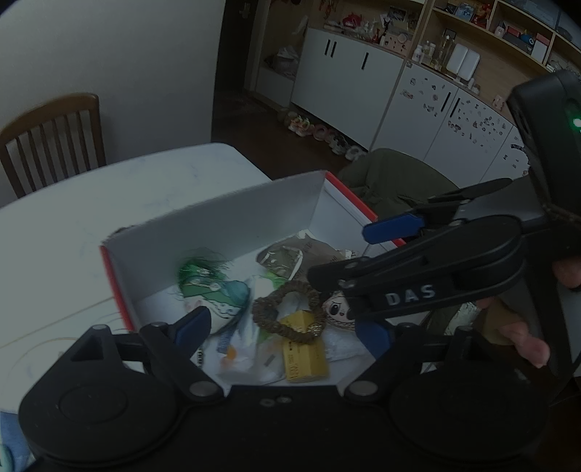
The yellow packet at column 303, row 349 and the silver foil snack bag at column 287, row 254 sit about 4 in from each other.
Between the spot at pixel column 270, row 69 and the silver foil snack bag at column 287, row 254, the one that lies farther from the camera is the spot at pixel column 270, row 69.
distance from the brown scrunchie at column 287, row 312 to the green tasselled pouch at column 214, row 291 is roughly 3 in
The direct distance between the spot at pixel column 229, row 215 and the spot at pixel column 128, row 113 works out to 40 in.
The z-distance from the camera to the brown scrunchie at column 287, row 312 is 11 in.
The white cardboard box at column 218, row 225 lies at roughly 12 in from the camera.
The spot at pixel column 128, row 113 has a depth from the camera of 36 in.
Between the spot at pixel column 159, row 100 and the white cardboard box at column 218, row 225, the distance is 40 in.
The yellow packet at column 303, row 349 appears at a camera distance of 10 in.
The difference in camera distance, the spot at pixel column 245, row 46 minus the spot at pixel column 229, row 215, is 80 in.
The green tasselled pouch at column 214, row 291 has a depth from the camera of 10 in.
